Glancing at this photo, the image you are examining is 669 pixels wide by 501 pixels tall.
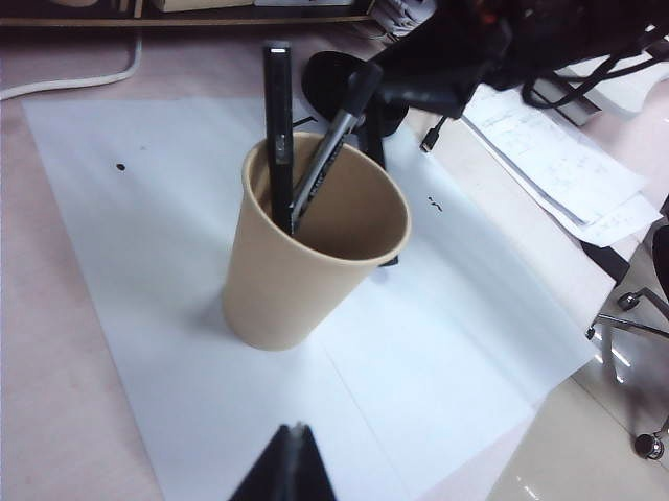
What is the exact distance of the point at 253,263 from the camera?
19.8 cm

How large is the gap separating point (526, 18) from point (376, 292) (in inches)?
7.83

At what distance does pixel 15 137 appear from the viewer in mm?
265

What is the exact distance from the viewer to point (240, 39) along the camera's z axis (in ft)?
1.403

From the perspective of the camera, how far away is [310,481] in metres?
0.080

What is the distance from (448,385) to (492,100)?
41.0cm

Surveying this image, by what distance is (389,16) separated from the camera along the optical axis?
465mm

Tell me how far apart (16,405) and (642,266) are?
2.333 m

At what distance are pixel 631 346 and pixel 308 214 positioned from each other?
191.3 centimetres

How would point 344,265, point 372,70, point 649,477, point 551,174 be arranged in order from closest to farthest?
1. point 344,265
2. point 372,70
3. point 551,174
4. point 649,477

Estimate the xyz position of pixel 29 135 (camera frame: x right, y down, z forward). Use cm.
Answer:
(-17.8, -6.6, 27.0)

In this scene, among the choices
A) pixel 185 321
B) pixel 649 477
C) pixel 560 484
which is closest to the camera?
pixel 185 321

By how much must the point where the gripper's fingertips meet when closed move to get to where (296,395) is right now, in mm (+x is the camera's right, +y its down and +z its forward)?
(-14, 34, 144)

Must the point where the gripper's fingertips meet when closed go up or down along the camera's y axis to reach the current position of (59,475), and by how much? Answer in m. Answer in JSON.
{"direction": "down", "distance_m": 0.047}

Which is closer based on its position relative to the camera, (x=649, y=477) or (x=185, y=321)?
(x=185, y=321)

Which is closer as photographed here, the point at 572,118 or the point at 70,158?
the point at 70,158

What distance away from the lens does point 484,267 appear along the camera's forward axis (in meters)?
0.366

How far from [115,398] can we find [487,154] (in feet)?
1.335

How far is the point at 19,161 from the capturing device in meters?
0.256

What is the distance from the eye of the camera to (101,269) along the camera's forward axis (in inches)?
9.36

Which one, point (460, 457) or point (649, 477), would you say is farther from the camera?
point (649, 477)

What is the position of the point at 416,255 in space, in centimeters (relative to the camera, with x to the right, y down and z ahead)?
(5.3, 0.3, 34.4)

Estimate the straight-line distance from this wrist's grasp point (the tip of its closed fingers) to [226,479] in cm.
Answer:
12.9

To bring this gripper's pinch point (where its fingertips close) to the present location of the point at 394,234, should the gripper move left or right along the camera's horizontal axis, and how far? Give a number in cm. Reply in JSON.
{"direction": "right", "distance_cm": 3.2}

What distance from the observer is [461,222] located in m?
0.391

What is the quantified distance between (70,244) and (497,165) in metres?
0.387

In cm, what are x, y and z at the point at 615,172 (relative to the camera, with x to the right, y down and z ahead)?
(33.6, -9.8, 58.9)
